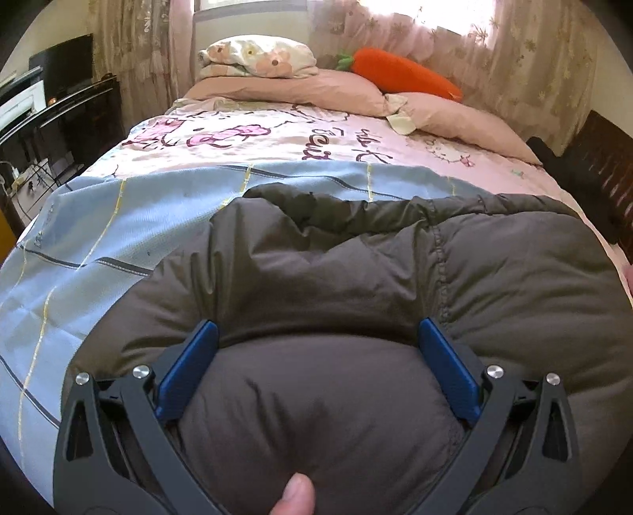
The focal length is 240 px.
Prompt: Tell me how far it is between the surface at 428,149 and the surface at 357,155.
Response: 242 millimeters.

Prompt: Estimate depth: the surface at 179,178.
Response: 248 millimeters.

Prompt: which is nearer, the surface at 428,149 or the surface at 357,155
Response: The surface at 357,155.

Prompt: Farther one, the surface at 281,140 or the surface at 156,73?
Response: The surface at 156,73.

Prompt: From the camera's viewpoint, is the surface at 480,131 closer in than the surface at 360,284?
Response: No.

